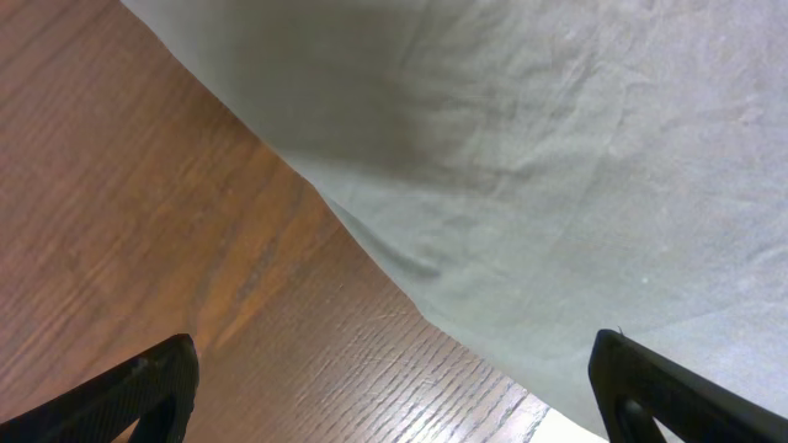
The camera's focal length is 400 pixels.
(1) how far left-right is the grey cloth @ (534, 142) relative to the hand
(Unit: mm) No need to be exact.
Solution: 66 mm right to line up with the grey cloth.
(2) How far above or below the gripper's pointing line does the grey cloth sit in the in-hand camera in mm? No need to be exact.
Solution: Should be 27 mm up.
(3) If the end effector travels 70 mm straight along where it's pointed, does it stop short of the grey cloth?
Solution: yep
